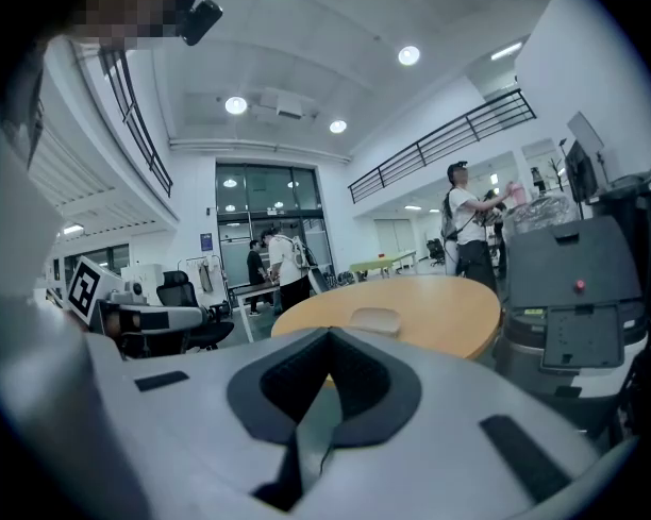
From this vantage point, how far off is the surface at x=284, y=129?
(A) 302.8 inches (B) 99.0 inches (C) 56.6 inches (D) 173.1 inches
(D) 173.1 inches
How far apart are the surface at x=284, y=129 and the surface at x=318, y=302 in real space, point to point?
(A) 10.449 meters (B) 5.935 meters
(B) 5.935 meters
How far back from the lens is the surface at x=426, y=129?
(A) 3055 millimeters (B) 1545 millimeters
(A) 3055 millimeters
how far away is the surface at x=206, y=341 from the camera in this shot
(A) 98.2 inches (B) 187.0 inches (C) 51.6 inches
(C) 51.6 inches
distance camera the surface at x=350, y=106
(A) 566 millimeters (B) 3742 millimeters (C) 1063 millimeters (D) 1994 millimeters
(B) 3742 millimeters
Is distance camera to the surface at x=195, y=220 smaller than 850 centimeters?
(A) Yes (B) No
(A) Yes
